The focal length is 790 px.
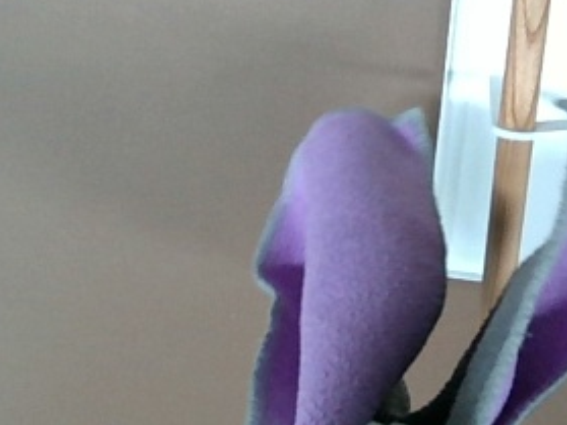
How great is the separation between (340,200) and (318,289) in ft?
0.08

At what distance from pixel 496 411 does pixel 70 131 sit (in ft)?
1.27

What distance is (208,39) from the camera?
462 mm

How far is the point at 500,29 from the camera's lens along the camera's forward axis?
0.41 m

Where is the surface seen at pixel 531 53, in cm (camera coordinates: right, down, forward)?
(9.5, -6.1, 29.2)

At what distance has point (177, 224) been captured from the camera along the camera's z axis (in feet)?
1.66

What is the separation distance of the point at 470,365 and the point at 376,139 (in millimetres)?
66

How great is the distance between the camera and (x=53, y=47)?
0.49m

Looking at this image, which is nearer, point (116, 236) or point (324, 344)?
point (324, 344)

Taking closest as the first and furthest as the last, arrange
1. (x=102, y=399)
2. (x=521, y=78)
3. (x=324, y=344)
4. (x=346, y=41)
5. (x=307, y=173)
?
(x=324, y=344)
(x=307, y=173)
(x=521, y=78)
(x=346, y=41)
(x=102, y=399)

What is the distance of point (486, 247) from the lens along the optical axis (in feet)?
1.07

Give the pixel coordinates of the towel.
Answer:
[354, 291]

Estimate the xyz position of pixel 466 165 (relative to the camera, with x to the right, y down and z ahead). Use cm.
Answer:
(10.5, -2.7, 44.1)

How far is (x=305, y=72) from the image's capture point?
453 millimetres

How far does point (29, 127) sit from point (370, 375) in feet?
1.27

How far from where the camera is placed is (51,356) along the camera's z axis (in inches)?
22.14

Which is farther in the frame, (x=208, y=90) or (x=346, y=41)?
(x=208, y=90)

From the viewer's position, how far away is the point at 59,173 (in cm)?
51.5
